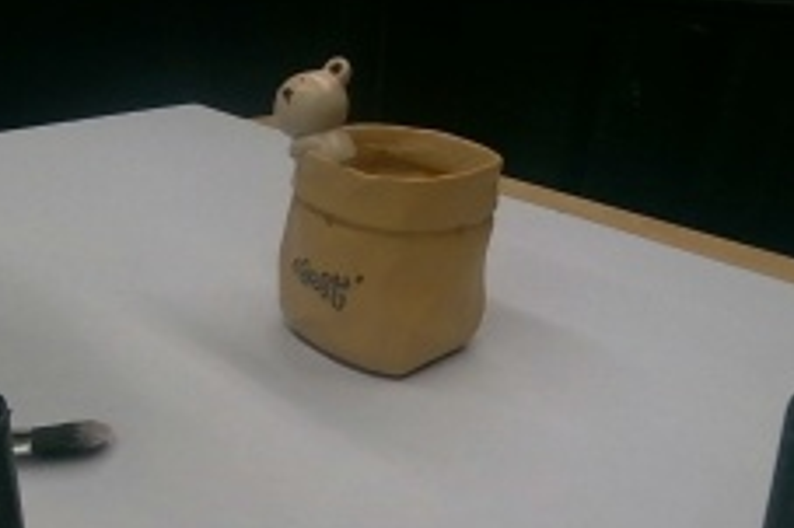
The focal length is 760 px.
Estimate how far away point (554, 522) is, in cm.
22.6
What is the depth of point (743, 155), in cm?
155.7
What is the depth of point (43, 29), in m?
0.939
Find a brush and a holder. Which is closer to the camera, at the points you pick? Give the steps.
Brush: pixel (54, 442), depth: about 24.2 cm
Holder: pixel (386, 246), depth: about 26.6 cm
Comparison: 24.2 < 26.6
Answer: brush
